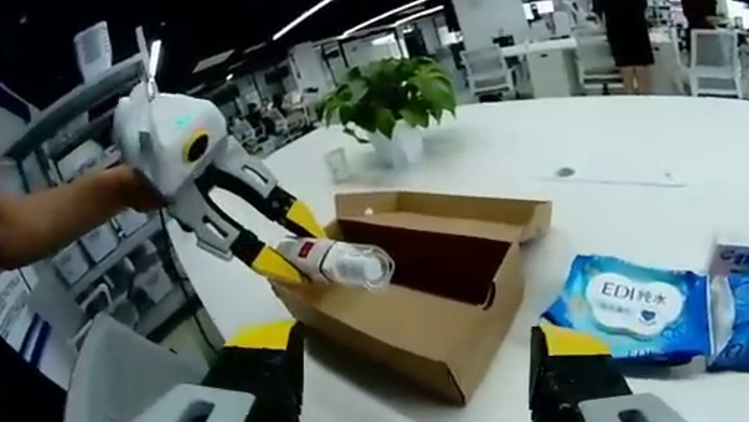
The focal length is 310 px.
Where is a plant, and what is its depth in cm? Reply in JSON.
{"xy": [389, 90], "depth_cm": 75.2}
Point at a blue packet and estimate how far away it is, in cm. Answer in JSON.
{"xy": [646, 310], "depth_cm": 22.2}
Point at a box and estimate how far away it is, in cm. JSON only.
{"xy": [435, 328], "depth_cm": 33.8}
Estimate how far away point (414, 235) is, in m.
0.397
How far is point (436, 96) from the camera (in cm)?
77.7
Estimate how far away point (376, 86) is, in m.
0.733
